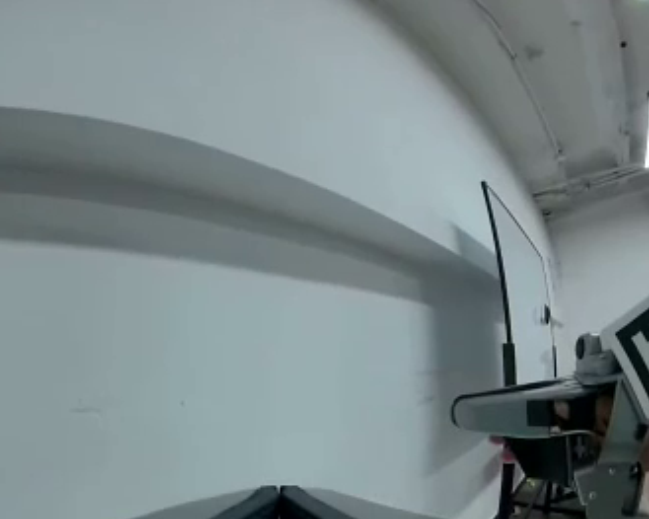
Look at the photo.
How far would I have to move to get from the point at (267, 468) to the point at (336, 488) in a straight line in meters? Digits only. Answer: 0.237
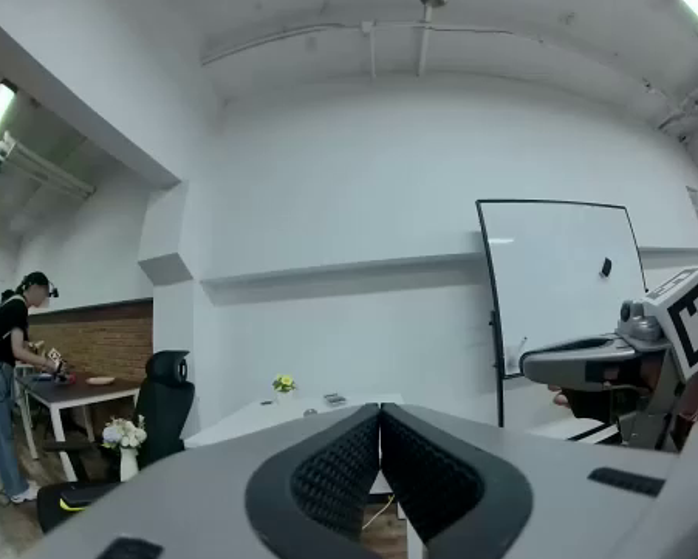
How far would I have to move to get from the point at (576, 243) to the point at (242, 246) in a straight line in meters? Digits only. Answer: 1.939
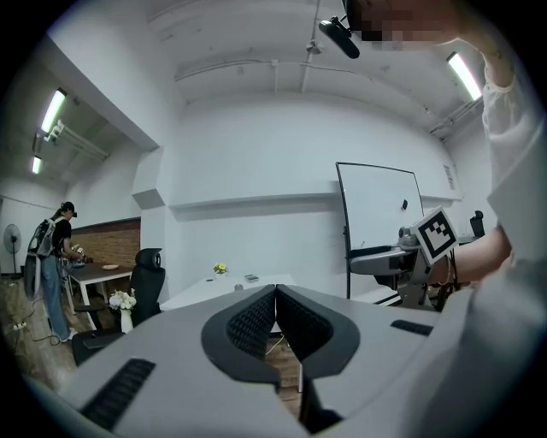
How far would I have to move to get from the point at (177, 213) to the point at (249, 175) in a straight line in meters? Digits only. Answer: 0.934
